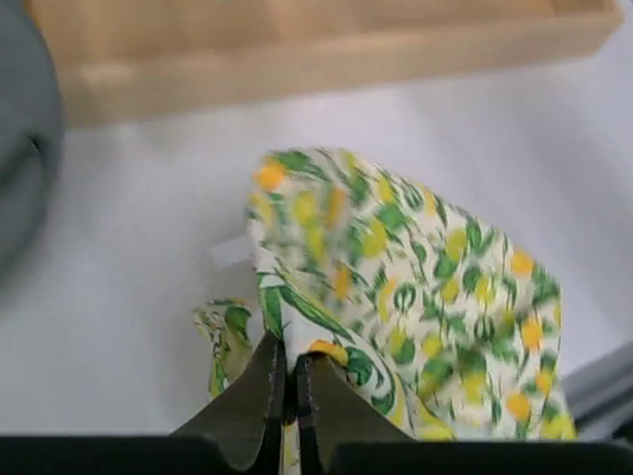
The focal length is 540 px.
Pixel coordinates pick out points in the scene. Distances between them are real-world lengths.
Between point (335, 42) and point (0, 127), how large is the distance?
0.902ft

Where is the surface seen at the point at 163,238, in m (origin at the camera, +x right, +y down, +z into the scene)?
(-0.117, 0.001, 0.412)

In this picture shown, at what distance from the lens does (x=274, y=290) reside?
5.33 inches

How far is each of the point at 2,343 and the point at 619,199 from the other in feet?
1.769

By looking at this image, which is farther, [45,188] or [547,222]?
[547,222]

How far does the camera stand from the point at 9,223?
304mm

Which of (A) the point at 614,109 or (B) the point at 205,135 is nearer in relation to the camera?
(B) the point at 205,135

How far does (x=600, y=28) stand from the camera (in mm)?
560

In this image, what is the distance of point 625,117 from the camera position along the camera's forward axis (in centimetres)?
57.2

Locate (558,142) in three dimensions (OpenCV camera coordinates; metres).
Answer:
(0.235, -0.091, 0.538)

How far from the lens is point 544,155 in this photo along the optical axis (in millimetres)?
528

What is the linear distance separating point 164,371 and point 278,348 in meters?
0.269

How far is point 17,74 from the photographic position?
1.034 ft

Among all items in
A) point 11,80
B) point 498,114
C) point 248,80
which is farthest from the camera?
point 498,114

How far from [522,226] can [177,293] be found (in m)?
0.304

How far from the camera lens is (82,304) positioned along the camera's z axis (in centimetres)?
37.7

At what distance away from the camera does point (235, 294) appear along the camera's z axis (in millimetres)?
406
